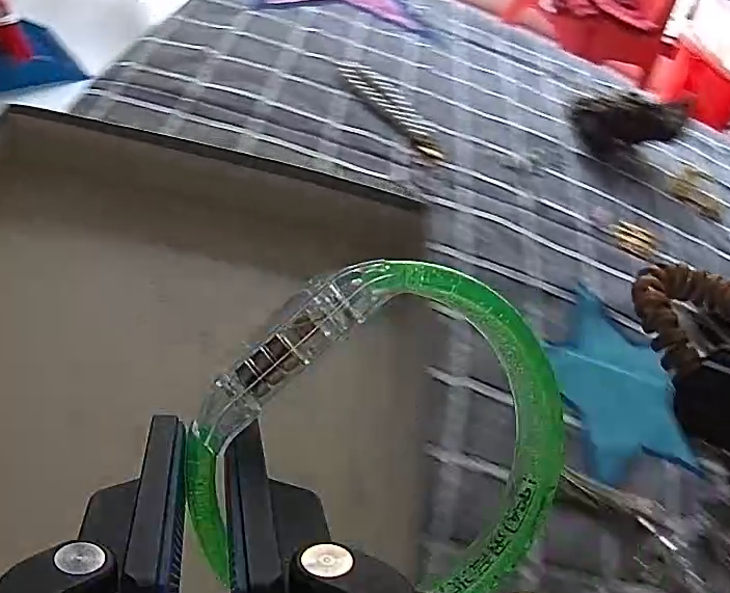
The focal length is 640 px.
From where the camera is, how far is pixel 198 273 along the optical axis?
0.272 m

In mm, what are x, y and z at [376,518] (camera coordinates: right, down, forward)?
(7, 83, 232)

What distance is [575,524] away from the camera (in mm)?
262

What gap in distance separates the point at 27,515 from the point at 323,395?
0.123 metres

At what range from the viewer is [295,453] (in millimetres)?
237

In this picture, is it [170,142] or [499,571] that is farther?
[170,142]

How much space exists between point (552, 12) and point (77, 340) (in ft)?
5.515

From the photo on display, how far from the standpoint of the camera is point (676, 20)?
5.877 feet

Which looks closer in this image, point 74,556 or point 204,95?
point 74,556

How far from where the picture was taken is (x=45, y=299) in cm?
23.8

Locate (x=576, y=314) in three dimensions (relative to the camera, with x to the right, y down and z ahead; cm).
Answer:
(11.9, 1.0, 34.4)

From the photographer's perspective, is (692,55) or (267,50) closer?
(267,50)

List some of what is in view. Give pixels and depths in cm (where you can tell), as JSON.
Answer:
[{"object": "shallow beige tray", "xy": [34, 350], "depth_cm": 22.3}, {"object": "green translucent bangle", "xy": [528, 392]}]

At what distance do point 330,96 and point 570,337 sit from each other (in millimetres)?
211

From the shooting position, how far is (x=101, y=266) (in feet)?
0.845

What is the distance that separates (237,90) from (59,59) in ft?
3.301

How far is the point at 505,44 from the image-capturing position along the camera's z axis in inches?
21.85

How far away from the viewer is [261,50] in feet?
1.363
